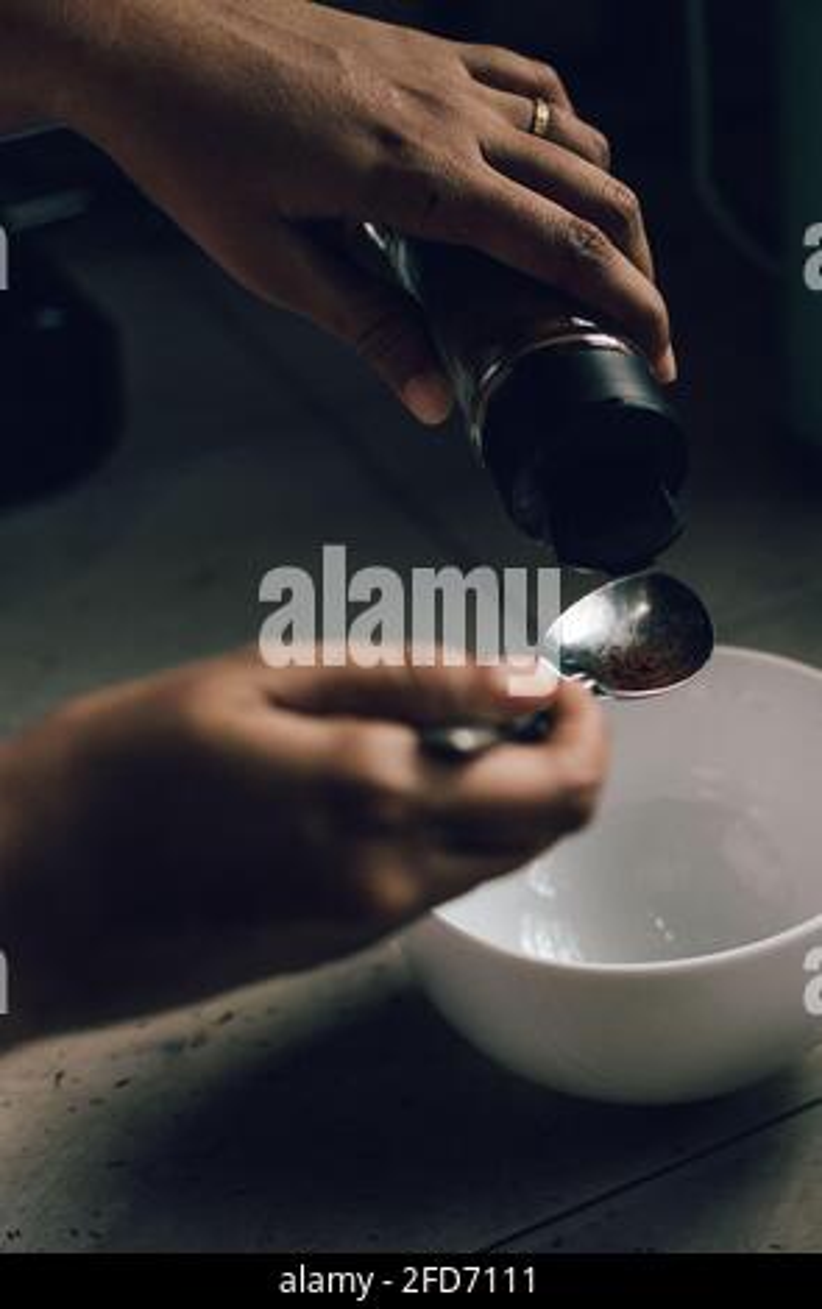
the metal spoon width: 28mm
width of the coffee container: 44mm
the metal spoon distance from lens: 815mm
